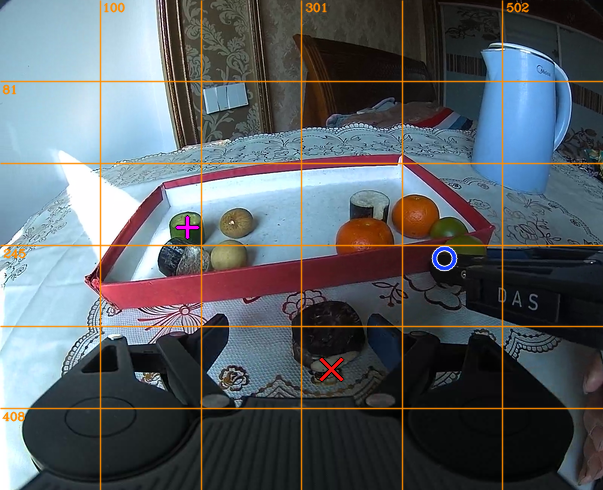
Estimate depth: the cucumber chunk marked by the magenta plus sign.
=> 23.5 cm
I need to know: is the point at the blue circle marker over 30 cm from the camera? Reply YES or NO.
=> NO
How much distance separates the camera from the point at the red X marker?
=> 14.4 cm
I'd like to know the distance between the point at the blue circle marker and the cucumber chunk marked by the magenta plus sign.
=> 20.5 cm
